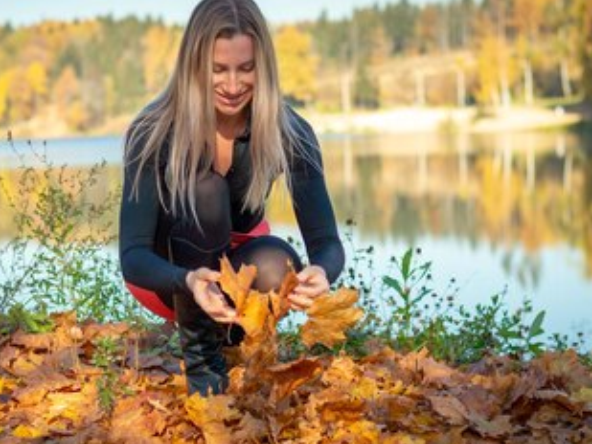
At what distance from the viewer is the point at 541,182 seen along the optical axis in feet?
86.0

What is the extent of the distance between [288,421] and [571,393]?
1.05 metres

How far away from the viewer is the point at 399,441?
3037mm

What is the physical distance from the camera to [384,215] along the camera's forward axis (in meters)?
18.0

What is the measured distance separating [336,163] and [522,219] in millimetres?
15106

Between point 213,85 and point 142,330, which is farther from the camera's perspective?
point 142,330

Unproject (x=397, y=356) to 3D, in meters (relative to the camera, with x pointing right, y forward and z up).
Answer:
(0.39, 4.19, -0.52)

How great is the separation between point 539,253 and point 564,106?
180ft

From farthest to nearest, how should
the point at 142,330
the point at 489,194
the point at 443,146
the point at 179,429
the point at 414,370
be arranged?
the point at 443,146, the point at 489,194, the point at 142,330, the point at 414,370, the point at 179,429

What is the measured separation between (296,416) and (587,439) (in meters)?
0.84

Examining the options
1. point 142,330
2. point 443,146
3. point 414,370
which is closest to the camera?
point 414,370

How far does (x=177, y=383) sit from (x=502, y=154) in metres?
36.1

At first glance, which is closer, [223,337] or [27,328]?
[223,337]

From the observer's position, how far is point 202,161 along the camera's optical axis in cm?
351

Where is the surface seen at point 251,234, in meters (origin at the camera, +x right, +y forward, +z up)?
(-0.16, 3.78, -0.04)

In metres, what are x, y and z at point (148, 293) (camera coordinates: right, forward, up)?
(-0.50, 3.65, -0.24)

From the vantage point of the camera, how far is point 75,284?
5471mm

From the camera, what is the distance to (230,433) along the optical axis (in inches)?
121

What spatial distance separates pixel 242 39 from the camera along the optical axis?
3.34 metres

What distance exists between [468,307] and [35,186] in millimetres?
5076

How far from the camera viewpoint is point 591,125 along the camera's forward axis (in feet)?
185

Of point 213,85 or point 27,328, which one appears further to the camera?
point 27,328

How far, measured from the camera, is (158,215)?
3580 mm
